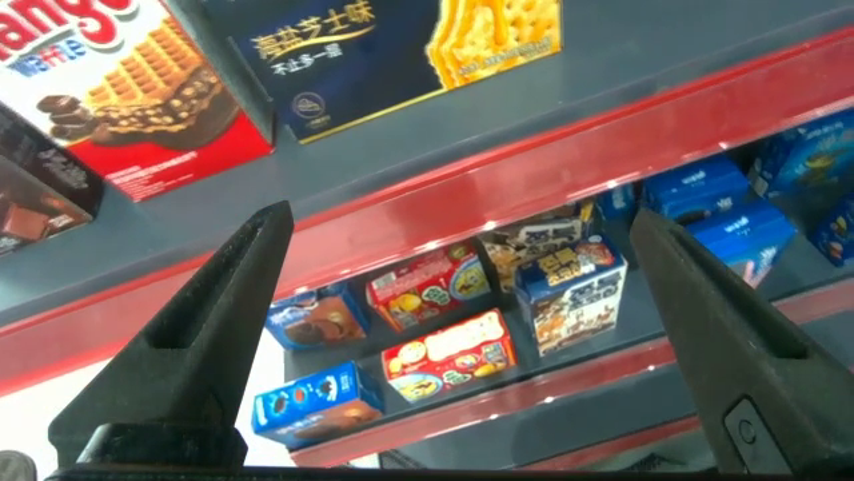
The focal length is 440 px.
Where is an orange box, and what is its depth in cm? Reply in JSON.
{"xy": [463, 353], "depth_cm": 49.7}
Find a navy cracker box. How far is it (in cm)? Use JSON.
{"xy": [348, 59], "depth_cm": 22.1}
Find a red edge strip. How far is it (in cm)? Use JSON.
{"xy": [749, 100], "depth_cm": 21.0}
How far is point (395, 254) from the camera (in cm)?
23.6
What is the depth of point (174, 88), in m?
0.209
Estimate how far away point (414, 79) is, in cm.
23.2
